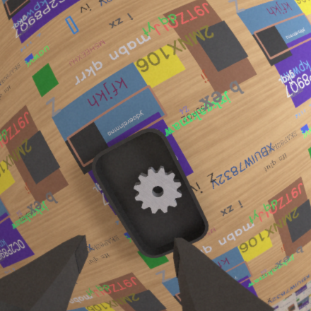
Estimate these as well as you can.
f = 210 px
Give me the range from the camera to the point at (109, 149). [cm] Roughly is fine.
23cm.
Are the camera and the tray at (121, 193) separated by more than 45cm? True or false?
False.
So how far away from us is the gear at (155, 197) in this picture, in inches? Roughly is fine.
9in.
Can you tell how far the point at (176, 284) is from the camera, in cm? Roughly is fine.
28cm.
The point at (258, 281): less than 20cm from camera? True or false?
False.
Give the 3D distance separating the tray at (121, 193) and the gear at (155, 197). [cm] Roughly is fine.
4cm.
